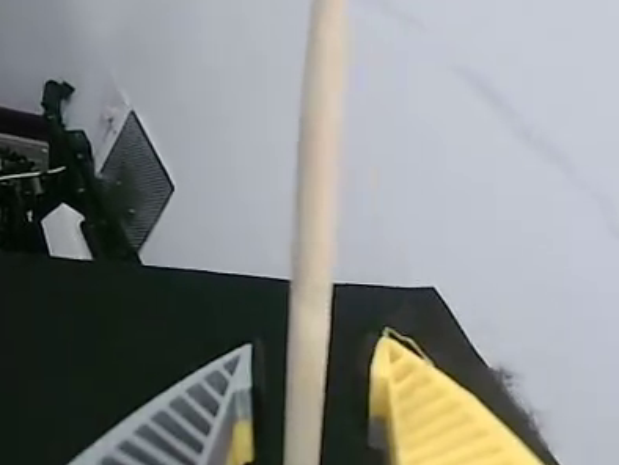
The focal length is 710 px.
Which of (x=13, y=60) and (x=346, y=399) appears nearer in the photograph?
(x=346, y=399)

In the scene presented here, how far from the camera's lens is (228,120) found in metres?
1.29

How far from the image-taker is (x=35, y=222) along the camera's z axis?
1730 mm

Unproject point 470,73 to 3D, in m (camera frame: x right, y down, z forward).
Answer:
(0.204, -0.202, 0.909)

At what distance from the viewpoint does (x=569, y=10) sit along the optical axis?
811 millimetres

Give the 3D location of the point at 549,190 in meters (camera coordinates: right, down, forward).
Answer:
(0.272, -0.047, 0.814)

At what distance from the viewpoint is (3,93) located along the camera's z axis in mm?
1859

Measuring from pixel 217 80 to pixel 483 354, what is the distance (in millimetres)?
735

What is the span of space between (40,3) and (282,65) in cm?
84.9

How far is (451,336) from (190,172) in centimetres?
70.0

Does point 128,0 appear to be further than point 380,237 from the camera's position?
Yes

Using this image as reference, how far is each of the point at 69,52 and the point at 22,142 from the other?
293 mm

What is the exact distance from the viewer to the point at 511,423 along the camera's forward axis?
78.0cm

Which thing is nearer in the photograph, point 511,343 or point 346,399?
point 346,399

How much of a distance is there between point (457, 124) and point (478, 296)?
0.22m

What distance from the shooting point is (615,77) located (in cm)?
76.4

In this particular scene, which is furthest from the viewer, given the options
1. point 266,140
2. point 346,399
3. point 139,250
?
point 139,250

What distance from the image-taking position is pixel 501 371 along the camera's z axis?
84.4cm

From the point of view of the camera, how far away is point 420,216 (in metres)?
0.95

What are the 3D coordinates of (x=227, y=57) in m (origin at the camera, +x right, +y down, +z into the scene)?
(-0.151, -0.320, 1.303)

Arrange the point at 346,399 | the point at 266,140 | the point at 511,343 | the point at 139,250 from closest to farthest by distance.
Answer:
the point at 346,399 → the point at 511,343 → the point at 266,140 → the point at 139,250

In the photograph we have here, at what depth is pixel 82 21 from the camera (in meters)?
1.74

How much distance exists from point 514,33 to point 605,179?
218 mm
